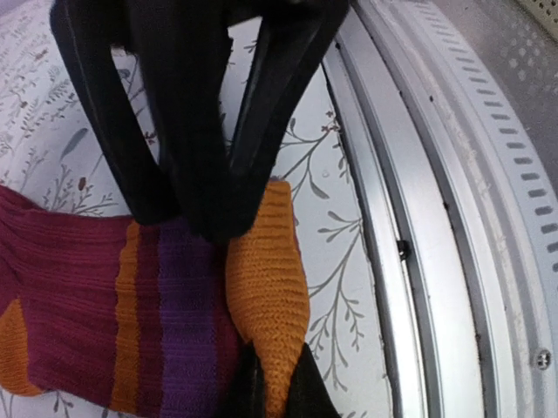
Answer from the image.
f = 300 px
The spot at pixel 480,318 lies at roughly 10 centimeters from the camera.
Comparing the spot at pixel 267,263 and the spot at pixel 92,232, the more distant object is the spot at pixel 92,232.
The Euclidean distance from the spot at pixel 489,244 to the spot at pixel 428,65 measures 12 centimeters.
